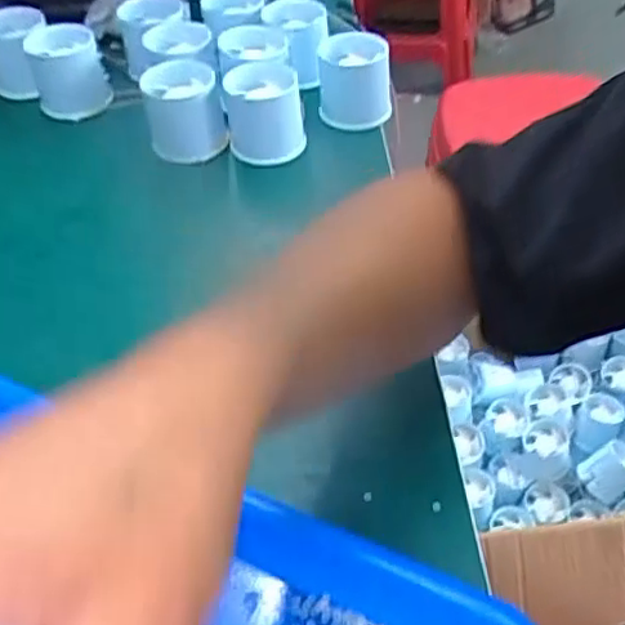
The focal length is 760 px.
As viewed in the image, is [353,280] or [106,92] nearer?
[353,280]

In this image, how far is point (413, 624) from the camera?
307 millimetres

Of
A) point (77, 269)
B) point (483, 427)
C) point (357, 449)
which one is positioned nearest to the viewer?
point (357, 449)

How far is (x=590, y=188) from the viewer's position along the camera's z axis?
11.12 inches

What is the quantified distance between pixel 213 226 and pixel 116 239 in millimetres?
73

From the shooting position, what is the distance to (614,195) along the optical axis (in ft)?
0.905

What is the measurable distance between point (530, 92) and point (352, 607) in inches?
37.29

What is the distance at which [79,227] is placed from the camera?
1.720 ft

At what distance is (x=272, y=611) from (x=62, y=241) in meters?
0.301

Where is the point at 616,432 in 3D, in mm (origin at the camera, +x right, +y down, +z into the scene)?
(352, 139, 859)

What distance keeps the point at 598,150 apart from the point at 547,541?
1.482 feet

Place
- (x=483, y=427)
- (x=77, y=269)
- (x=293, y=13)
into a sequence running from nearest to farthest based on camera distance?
(x=77, y=269) → (x=293, y=13) → (x=483, y=427)

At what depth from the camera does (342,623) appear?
0.313 m

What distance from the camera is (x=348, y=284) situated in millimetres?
289

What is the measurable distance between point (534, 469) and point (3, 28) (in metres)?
0.674

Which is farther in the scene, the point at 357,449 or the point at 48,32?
the point at 48,32

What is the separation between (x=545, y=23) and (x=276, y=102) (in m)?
1.664

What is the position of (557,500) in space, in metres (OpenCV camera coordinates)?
(0.279, 0.214, 0.846)

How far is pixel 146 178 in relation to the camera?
1.818 ft

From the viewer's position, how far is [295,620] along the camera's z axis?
0.317 meters

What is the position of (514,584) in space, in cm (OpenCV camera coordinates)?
(17.1, 23.0, 62.9)

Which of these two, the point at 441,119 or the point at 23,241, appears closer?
the point at 23,241

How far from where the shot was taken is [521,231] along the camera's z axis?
0.993ft
